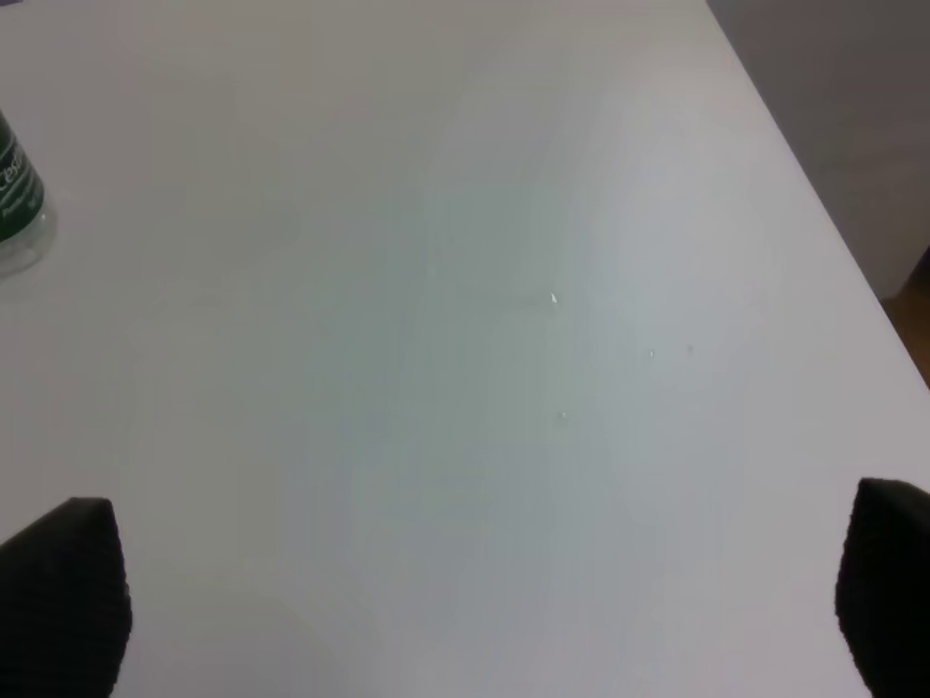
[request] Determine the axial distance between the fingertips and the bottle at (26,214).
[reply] 13.5 in
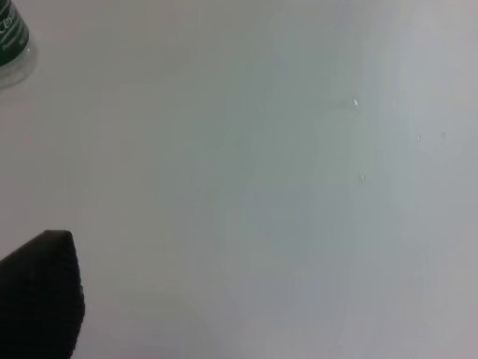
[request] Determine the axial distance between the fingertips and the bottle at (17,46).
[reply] 13.5 in
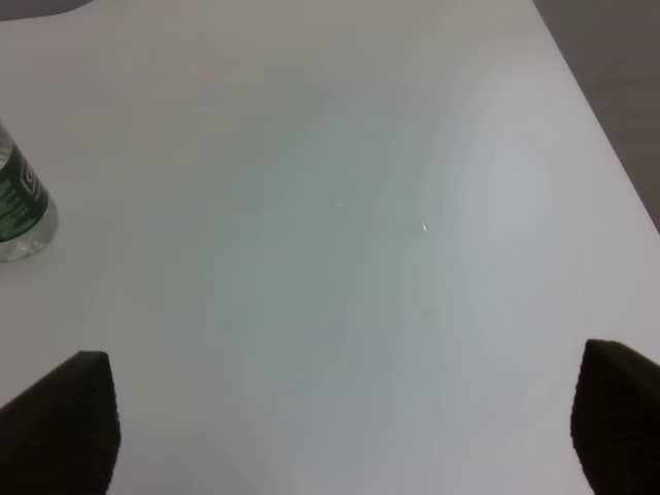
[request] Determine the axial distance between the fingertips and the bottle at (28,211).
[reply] 11.4 in
